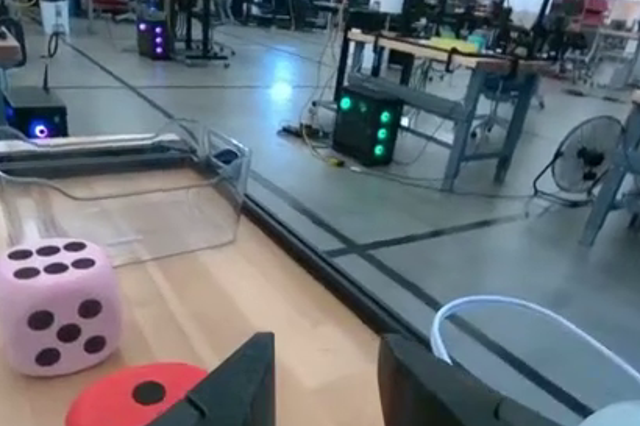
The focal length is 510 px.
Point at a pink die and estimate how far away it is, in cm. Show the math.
Pixel: (53, 273)
Edge pixels: (47, 239), (69, 373)
Size in pixels = sqrt((69 - 47)^2 + (373 - 239)^2) = 136 px
Actual size ≈ 10.3 cm
Depth = focal length * actual size / size in pixels = 510 * 10.3 / 136 = 38.6 cm
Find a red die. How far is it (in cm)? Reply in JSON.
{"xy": [119, 404], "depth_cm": 25.6}
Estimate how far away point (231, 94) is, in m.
4.803
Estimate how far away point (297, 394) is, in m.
0.389
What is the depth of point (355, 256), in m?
2.445
